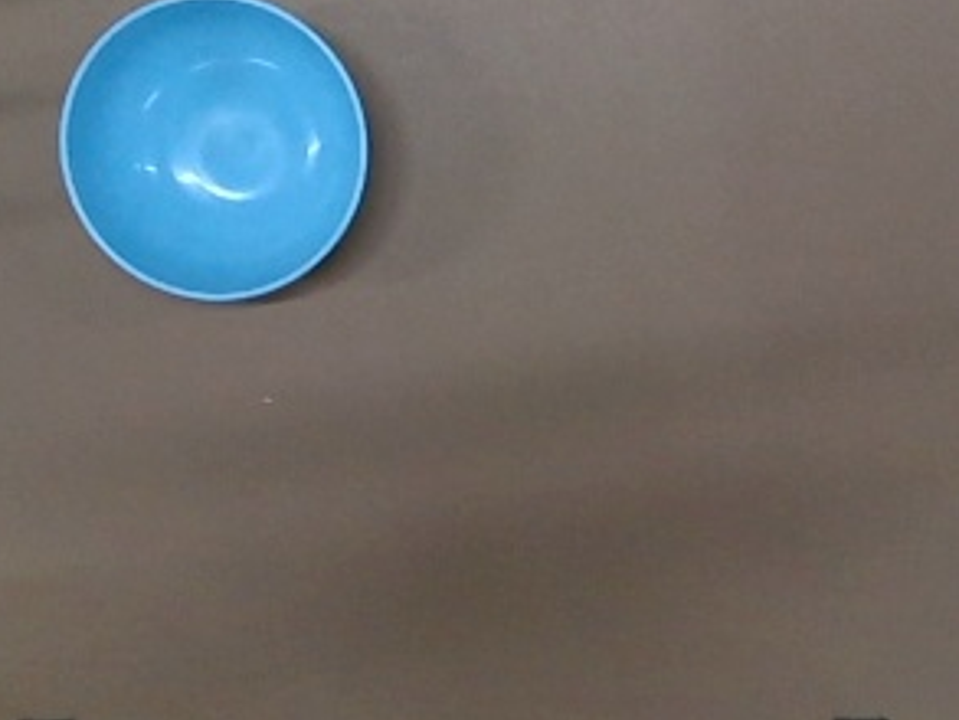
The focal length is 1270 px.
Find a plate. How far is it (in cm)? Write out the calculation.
Position in the image: (214, 142)
Opposite edges: (60, 145), (364, 145)
Span in pixels = 364 - 60 = 304 px
Real span ≈ 13.4 cm
Distance from the camera = focal length * real span / span in pixels = 1270 * 13.4 / 304 = 56.0 cm
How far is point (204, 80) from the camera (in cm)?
58.0
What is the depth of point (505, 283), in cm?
60.7
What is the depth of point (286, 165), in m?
0.59
